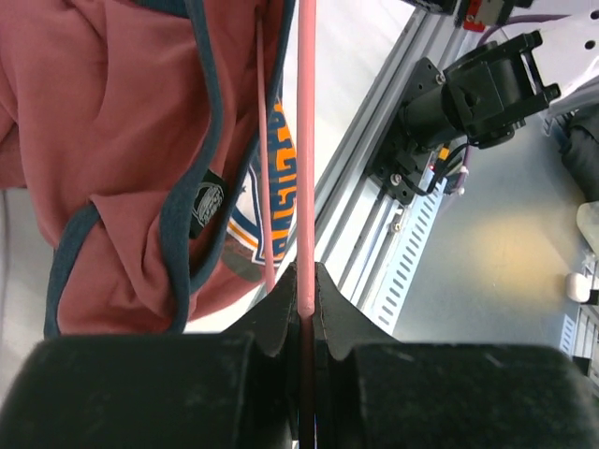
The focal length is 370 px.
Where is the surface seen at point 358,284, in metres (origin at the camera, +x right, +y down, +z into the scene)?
(0.055, 0.061, 0.372)

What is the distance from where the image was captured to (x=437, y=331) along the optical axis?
0.425 metres

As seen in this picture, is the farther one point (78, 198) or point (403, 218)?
point (403, 218)

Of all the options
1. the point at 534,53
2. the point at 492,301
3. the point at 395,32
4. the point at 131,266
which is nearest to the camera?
the point at 131,266

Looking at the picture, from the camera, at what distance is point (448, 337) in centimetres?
43.5

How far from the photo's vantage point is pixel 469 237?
1.580ft

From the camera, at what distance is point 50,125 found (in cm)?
19.0

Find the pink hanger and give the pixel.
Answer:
(306, 140)

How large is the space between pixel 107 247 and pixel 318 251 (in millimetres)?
207

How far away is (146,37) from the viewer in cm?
21.2

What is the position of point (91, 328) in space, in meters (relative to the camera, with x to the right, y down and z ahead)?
(-0.104, 0.050, 0.176)

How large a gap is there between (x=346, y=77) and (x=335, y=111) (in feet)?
0.156

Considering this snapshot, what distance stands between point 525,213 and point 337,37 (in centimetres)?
40.1

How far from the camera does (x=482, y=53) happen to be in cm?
31.9

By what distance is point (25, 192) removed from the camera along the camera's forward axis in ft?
0.760

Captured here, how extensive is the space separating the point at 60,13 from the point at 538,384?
0.268 m

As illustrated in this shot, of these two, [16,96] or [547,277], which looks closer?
[16,96]

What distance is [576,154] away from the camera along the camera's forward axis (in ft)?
2.050
